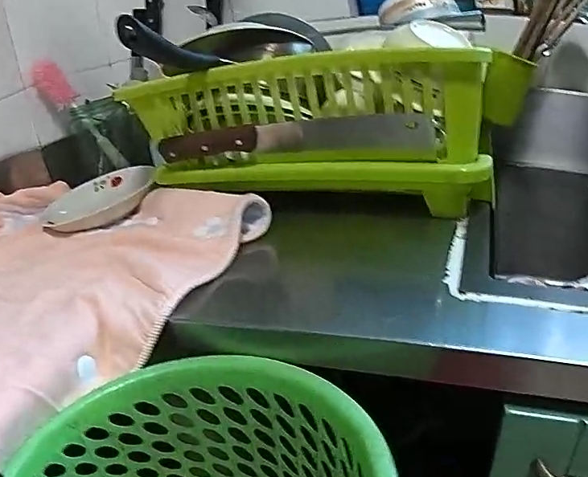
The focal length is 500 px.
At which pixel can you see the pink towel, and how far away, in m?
(59, 308), 0.410 m

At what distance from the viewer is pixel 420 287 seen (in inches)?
14.94

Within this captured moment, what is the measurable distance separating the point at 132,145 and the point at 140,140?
1.5cm

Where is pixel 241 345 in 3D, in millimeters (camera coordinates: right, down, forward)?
(-40, 81, 367)

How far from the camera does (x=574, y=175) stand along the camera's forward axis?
2.131 feet

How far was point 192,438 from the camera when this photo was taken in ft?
1.243

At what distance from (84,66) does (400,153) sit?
65.7 centimetres

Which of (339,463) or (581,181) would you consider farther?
(581,181)

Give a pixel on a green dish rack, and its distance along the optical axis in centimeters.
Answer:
[316,108], 50.3 centimeters

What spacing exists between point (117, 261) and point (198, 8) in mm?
504

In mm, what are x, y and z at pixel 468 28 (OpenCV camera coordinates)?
(188, -241, 488)

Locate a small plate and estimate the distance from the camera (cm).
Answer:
[99,208], 67.1 cm

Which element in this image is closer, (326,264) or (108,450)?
(108,450)

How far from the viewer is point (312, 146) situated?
0.502 m

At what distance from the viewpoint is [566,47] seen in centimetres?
62.9

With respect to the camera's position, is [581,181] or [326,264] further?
[581,181]

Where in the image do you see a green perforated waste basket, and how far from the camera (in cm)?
(75, 437), 32.7 cm

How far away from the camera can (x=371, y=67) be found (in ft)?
1.506

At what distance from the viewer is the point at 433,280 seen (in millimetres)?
387

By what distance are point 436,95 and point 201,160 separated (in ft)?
0.868

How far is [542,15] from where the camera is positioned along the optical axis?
48.4 cm
